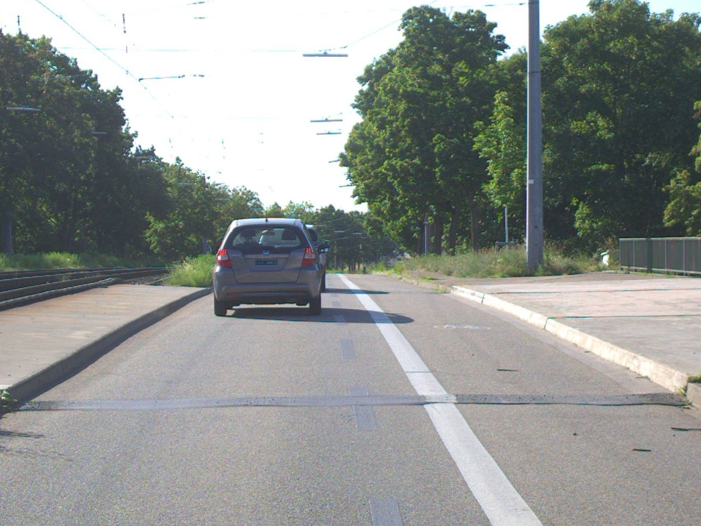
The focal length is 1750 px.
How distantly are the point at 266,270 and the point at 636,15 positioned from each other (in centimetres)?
3880

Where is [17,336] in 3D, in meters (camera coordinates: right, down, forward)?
(-3.71, 0.82, 19.51)

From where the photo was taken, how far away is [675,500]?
9699mm

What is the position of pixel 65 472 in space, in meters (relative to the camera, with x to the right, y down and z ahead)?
(-1.68, 1.23, 10.34)

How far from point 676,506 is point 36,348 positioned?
9.96 m

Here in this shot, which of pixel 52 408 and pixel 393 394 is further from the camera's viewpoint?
pixel 393 394

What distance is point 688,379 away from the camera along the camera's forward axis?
49.7 feet

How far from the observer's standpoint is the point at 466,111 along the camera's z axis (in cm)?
6838

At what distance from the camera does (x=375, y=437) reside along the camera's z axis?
39.9 feet

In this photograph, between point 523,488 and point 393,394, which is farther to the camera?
point 393,394

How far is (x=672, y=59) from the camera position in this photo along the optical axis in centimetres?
6291

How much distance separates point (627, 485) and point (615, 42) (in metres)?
53.8

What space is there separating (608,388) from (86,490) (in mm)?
6926

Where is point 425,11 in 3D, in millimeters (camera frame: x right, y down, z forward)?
(2997, -10024, 70347)

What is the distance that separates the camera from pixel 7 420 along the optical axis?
13016mm

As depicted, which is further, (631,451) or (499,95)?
(499,95)

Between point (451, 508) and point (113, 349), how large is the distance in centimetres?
1077

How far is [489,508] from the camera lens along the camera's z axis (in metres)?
9.30

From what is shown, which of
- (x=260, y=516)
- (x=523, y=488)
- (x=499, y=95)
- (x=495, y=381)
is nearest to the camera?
(x=260, y=516)

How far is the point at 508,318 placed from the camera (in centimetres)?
2641

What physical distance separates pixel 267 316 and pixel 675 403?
1273 cm

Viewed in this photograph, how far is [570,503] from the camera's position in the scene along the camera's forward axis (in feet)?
30.8

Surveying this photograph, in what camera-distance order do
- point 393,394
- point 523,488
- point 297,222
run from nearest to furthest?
point 523,488, point 393,394, point 297,222
